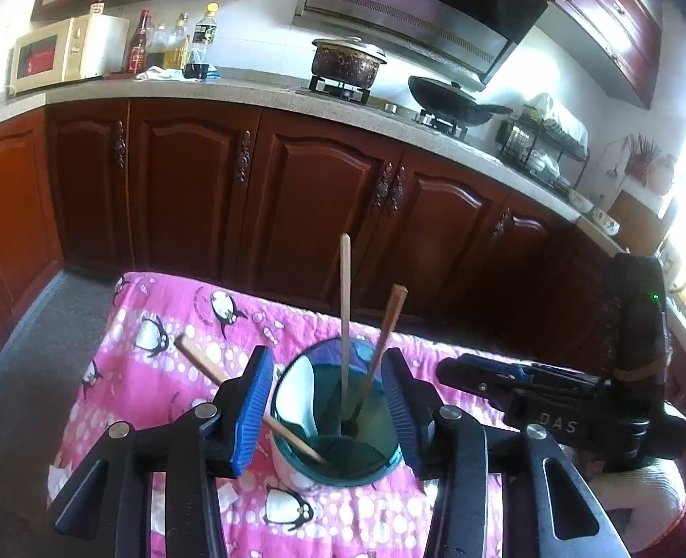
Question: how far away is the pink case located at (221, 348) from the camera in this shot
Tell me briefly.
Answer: I can't find the pink case in this picture.

Question: Depth estimate for the teal cup, please. Tell me briefly.
Answer: That's 22.6 centimeters.

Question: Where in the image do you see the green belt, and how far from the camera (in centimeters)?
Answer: I don't see any green belt in this image.

